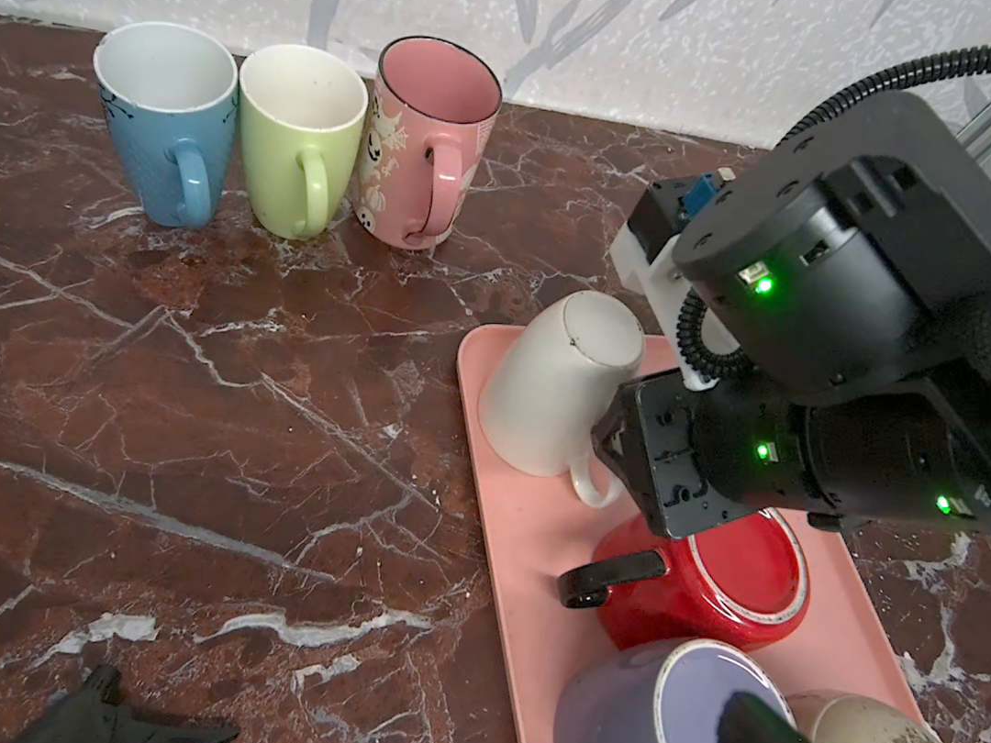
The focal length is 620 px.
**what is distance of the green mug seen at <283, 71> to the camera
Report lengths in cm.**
42.5 cm.

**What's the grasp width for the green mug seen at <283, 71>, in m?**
0.076 m.

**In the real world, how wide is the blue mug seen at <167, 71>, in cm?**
7.3 cm.

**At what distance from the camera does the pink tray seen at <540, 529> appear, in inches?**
15.6 in.

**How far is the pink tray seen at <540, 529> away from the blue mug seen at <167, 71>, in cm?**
37.4 cm.

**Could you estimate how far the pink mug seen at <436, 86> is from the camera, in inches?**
17.7 in.

